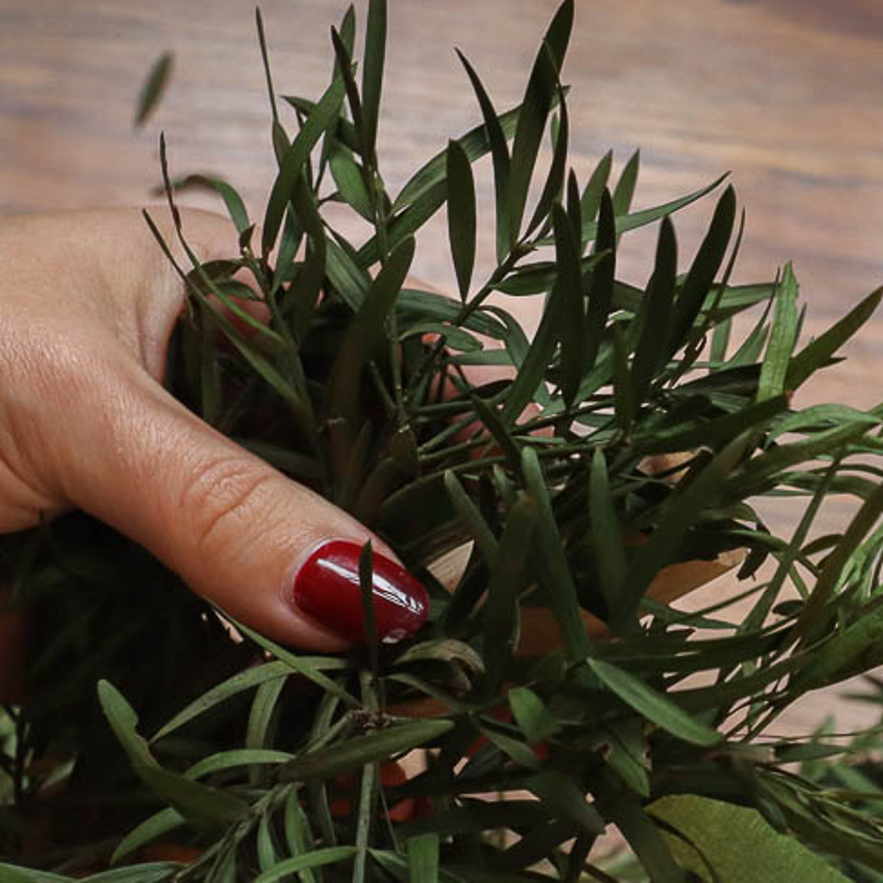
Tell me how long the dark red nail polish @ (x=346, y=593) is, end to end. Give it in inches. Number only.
0.8
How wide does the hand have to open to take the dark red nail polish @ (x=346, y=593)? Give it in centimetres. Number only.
1.3
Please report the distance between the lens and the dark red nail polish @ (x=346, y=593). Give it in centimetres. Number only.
36.0
